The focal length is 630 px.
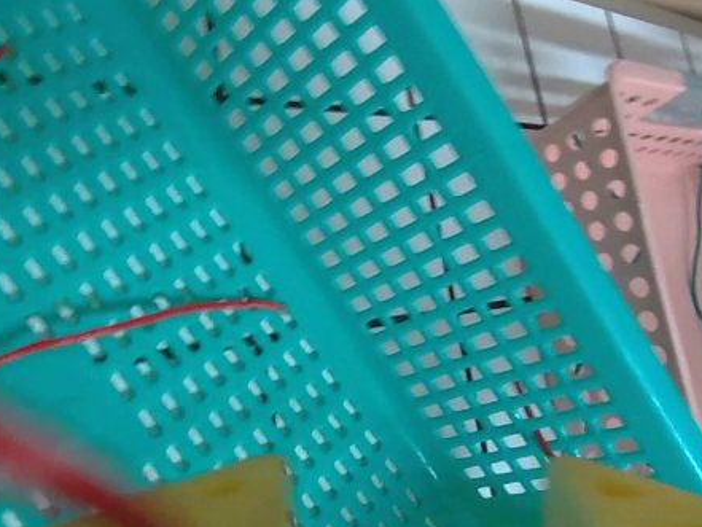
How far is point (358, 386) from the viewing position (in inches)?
10.12

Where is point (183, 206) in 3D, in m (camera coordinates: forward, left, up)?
(0.240, 0.062, 0.021)

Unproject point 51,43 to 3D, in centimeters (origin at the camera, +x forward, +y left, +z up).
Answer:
(23.0, 10.5, 7.7)

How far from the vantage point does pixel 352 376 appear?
0.257 metres

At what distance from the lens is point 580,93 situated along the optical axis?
0.391 metres

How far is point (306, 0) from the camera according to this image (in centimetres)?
20.9

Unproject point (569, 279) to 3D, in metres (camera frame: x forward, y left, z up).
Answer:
(0.191, -0.068, -0.005)

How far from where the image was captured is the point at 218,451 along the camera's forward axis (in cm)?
22.5

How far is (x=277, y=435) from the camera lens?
0.236 metres

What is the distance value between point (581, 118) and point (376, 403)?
6.26 inches

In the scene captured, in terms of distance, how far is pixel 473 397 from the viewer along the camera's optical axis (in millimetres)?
235

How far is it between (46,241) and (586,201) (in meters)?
0.225

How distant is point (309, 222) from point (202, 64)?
0.071 meters

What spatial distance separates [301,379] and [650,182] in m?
0.285

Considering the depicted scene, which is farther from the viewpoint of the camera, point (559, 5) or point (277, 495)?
point (559, 5)

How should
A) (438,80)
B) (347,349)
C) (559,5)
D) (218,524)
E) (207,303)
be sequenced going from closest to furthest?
(218,524), (438,80), (207,303), (347,349), (559,5)

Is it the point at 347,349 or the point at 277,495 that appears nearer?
the point at 277,495

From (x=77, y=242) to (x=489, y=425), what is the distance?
0.527 ft

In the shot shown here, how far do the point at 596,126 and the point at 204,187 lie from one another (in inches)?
6.89

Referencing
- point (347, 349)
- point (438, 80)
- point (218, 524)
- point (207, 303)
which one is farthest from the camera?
point (347, 349)

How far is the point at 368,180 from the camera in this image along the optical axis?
21.7 centimetres

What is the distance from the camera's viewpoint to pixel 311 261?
0.821ft

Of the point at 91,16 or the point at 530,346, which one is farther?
the point at 91,16
